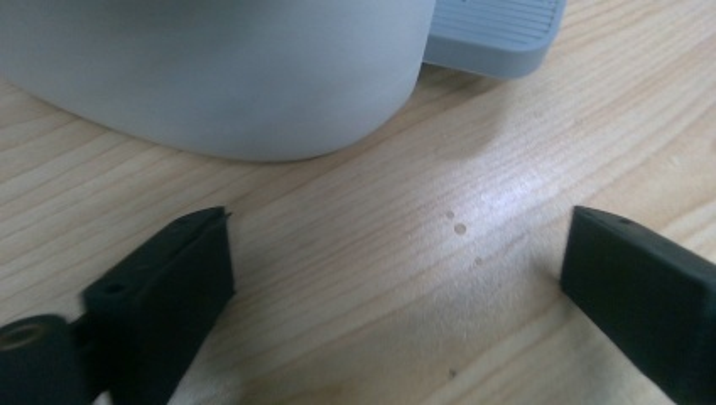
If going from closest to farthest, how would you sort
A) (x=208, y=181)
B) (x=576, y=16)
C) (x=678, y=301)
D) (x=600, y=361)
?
(x=678, y=301), (x=600, y=361), (x=208, y=181), (x=576, y=16)

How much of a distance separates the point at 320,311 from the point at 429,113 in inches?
3.00

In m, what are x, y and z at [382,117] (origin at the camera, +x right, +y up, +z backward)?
(0.008, 0.027, -0.117)

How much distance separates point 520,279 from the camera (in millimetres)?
105

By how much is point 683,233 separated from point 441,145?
0.077 m

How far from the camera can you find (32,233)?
4.36 inches

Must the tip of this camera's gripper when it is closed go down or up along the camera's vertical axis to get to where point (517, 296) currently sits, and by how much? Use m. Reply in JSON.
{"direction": "down", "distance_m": 0.019}

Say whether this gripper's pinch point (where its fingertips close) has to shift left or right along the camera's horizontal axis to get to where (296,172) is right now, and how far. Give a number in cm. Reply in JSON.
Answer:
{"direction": "left", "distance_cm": 3.0}

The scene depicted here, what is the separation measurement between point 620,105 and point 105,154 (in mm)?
181

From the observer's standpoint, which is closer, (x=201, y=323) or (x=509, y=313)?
(x=201, y=323)

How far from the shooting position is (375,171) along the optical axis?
0.393 feet

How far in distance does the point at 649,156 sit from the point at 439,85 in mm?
74

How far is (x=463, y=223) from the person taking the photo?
112mm

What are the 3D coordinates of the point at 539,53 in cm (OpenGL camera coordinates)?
(5.6, 4.6, -11.2)

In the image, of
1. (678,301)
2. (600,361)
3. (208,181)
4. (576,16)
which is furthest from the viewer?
(576,16)

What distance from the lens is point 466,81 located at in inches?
5.31

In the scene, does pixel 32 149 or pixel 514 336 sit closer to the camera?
pixel 514 336

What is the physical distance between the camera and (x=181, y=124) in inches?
4.15

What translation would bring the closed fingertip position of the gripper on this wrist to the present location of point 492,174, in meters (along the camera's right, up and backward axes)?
(0.034, 0.017, -0.005)

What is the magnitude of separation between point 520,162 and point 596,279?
0.051m

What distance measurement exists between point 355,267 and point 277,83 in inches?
2.15

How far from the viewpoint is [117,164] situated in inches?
4.78

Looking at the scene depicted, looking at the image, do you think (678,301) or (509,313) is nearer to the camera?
(678,301)

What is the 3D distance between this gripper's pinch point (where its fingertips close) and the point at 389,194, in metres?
0.010

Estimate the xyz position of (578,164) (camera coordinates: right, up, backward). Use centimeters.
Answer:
(7.3, 1.3, -12.0)

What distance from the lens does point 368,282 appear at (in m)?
0.105

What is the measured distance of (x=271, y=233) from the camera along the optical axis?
0.365ft
